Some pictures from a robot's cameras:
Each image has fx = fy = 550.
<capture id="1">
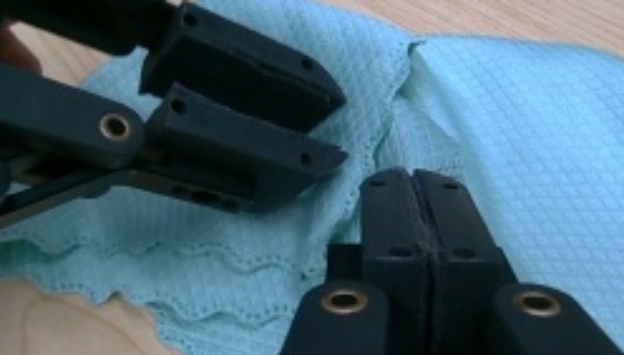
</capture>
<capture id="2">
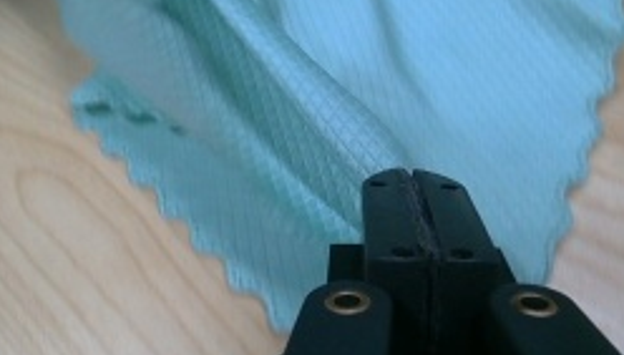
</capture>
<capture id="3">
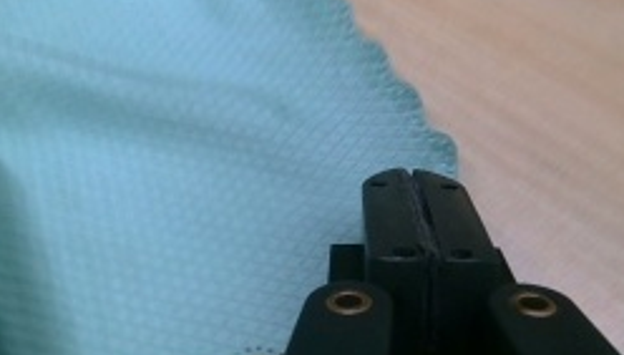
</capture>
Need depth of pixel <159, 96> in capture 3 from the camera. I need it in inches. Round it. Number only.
5
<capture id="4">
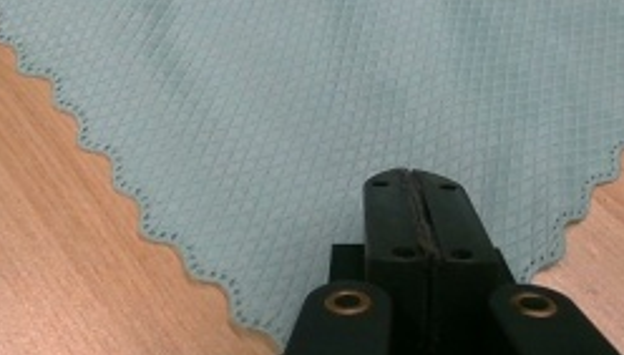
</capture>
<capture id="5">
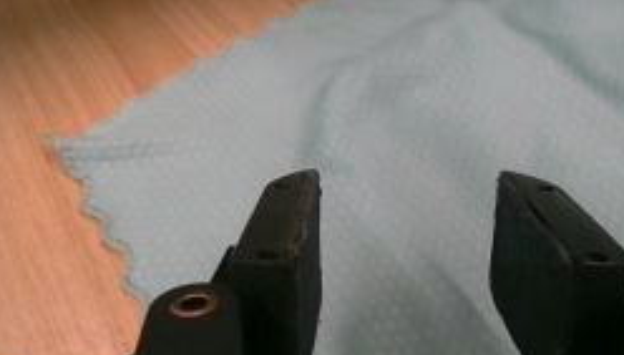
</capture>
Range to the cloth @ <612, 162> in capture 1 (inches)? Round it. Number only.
5
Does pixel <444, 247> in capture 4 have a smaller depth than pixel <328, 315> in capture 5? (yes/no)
Yes.
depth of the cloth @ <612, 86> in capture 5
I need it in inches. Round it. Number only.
6
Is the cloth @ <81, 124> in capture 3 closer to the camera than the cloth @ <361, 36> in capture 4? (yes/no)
Yes.
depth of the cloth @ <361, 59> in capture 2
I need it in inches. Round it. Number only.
6
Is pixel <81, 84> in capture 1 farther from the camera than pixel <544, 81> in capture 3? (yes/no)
Yes.
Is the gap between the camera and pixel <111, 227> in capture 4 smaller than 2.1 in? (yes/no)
No.
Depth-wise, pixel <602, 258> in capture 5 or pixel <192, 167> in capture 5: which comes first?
pixel <602, 258> in capture 5
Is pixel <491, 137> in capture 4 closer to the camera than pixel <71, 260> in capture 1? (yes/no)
Yes.
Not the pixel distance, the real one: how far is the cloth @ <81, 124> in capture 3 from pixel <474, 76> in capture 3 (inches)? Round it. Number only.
4
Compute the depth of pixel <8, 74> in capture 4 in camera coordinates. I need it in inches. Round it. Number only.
5
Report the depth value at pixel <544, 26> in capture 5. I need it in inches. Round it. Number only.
7
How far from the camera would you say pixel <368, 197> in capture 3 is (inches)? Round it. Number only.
4
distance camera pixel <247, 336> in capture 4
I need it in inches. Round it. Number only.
4
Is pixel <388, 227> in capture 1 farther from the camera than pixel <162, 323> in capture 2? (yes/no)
No.
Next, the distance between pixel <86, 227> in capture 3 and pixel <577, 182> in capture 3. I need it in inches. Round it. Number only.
4
